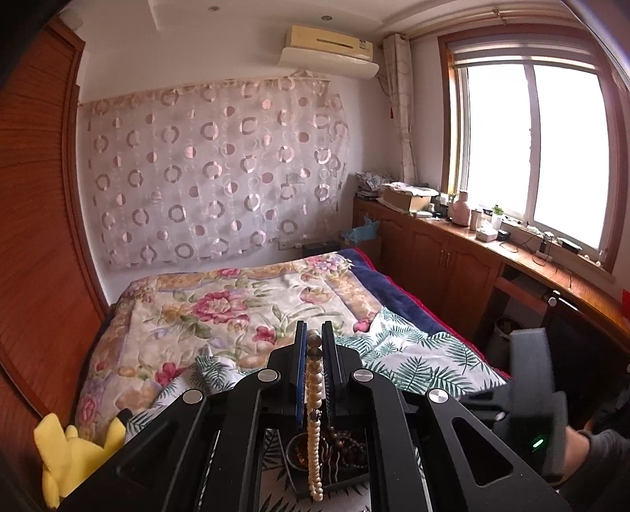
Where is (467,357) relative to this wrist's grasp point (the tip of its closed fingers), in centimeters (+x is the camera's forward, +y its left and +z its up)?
(27.8, -31.9, -15.3)

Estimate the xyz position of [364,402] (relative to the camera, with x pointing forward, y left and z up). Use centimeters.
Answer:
(7.1, -1.7, -4.5)

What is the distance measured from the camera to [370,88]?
1827mm

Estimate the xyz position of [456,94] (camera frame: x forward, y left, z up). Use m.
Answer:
(1.358, -1.175, 1.437)

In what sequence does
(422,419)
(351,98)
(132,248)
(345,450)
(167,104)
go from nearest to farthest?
(422,419) → (345,450) → (167,104) → (132,248) → (351,98)

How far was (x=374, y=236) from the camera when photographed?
1.952m

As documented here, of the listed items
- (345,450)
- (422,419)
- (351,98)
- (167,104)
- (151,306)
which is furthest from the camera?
(351,98)

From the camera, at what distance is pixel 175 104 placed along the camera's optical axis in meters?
1.307

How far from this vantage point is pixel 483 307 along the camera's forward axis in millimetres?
1169

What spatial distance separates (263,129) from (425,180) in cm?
143.9

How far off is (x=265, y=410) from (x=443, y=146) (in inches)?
84.65

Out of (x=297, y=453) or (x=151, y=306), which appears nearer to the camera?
(x=297, y=453)

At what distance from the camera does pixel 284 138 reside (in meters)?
1.769

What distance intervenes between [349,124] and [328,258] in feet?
4.398

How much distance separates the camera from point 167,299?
104.5 centimetres

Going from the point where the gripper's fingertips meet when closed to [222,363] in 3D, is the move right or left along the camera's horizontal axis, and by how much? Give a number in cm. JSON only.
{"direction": "left", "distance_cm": 28.5}

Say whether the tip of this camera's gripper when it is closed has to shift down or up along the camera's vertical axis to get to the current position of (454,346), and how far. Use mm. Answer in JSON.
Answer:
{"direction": "down", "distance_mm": 135}

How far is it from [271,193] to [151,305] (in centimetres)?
133.2

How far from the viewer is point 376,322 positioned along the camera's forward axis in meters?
0.934

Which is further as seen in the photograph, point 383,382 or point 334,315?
point 334,315

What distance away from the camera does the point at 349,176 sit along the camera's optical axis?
2137 mm

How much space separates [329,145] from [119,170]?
70.67 inches

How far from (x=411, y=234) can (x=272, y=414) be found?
1.767m

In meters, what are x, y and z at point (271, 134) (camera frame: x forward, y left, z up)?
(1.718, 0.348, 1.079)

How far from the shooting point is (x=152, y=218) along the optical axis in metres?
1.595

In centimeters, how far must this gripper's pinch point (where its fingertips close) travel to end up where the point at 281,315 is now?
90.7

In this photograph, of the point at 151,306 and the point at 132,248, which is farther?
the point at 132,248
